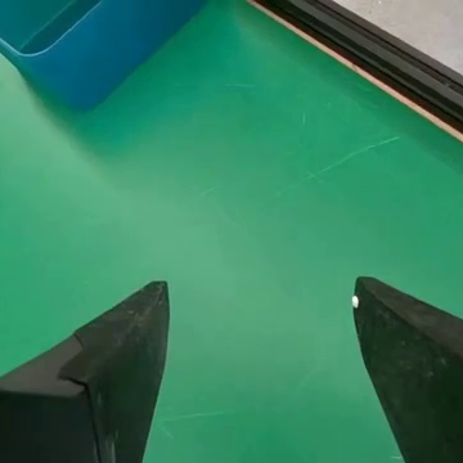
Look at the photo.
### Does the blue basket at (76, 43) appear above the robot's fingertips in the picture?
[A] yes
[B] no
A

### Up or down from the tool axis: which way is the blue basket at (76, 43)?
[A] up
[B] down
A

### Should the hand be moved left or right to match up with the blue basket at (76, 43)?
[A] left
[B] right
A

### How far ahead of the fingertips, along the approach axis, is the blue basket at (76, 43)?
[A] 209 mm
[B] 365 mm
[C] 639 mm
A

